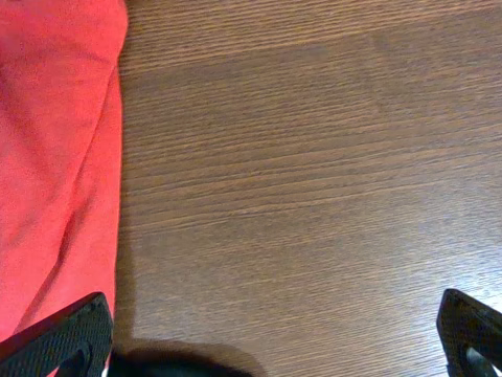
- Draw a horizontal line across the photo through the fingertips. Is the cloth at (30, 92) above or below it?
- The cloth at (30, 92) appears above the fingertips in the photo.
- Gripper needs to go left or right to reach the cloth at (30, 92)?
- For the cloth at (30, 92), it's left.
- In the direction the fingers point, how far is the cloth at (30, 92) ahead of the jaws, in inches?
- I'd say 5.2 inches.
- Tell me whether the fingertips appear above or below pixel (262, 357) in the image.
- The fingertips appear above pixel (262, 357) in the image.
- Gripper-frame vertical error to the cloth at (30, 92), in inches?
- Go 1.4 inches up.
